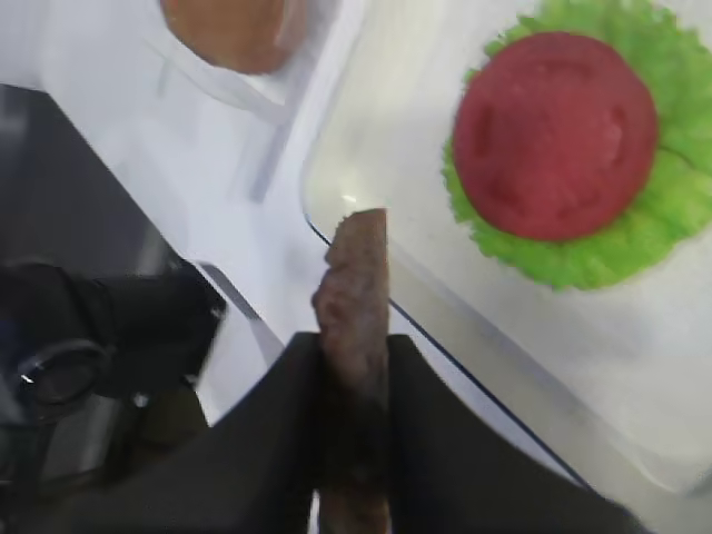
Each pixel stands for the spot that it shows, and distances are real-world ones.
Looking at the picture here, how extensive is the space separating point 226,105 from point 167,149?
0.091 metres

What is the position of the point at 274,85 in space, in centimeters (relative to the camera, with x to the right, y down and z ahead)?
(-5.9, -11.6, 38.1)

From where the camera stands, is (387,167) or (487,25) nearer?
(487,25)

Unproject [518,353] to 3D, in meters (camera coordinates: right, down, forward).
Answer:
(0.077, 0.049, 0.261)

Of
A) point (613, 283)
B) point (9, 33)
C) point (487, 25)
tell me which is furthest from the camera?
point (9, 33)

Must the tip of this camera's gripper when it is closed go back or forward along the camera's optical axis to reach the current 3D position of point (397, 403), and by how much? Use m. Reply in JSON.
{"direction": "back", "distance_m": 0.028}

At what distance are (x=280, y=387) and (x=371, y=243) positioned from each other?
4.1cm

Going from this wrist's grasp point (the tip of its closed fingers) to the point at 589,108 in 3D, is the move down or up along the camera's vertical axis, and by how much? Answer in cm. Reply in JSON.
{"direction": "up", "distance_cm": 8.0}

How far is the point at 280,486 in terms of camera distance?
0.211ft

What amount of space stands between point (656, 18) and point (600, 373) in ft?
0.470

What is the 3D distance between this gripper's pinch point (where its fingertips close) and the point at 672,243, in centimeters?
14.0

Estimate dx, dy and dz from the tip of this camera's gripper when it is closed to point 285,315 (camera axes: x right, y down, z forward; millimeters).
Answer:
(-51, 20, 255)

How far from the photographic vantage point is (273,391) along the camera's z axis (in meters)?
0.090

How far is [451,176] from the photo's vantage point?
25.6 cm

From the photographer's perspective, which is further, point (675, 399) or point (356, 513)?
point (675, 399)

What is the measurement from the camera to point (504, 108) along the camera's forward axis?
232 mm

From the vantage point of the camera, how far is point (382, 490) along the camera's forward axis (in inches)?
4.27

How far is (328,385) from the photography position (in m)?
0.109

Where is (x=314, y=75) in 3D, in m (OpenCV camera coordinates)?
(-0.029, -0.115, 0.358)

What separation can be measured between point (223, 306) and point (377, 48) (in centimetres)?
26.2

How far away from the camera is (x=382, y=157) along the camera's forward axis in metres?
0.316

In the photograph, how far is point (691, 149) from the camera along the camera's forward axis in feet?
0.641

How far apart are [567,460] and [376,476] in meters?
0.173

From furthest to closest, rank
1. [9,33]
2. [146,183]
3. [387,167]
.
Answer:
[9,33]
[146,183]
[387,167]

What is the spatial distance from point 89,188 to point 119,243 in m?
0.090

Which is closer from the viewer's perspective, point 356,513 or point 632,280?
point 356,513

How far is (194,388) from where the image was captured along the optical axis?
495 mm
